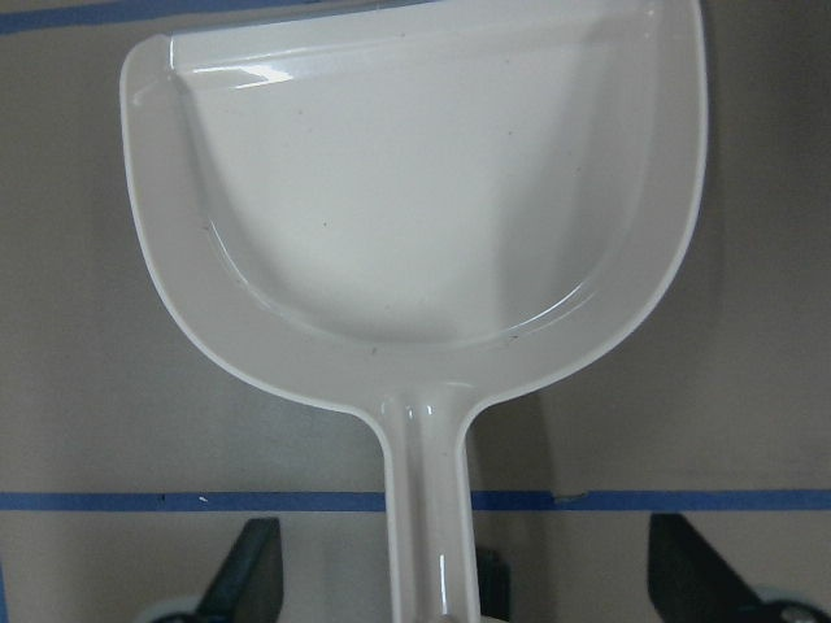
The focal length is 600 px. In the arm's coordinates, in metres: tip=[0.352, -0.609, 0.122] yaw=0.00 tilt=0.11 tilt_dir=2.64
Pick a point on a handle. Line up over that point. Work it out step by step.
Handle: pixel (422, 431)
Going straight down, the gripper lands at: (468, 466)
Offset right in the picture ≈ -0.016 m
Offset up in the picture ≈ 0.012 m
Picture right, in the arm's axes = (cos(yaw), sin(yaw)) = (cos(0.00), sin(0.00)) = (1.000, 0.000)
Picture up, in the arm's axes = (-sin(yaw), cos(yaw)) = (0.000, 1.000)
Move = offset right · picture right + offset up · picture up = -0.016 · (1.000, 0.000) + 0.012 · (0.000, 1.000) = (-0.016, 0.012) m
Goal = tip + move = (0.352, -0.609) + (-0.016, 0.012) = (0.336, -0.597) m
Length of the move = √((-0.016)² + 0.012²) = 0.02000 m
Lined up before moving (within 0.02 m)? 0.02000 ≥ 0.02, so no
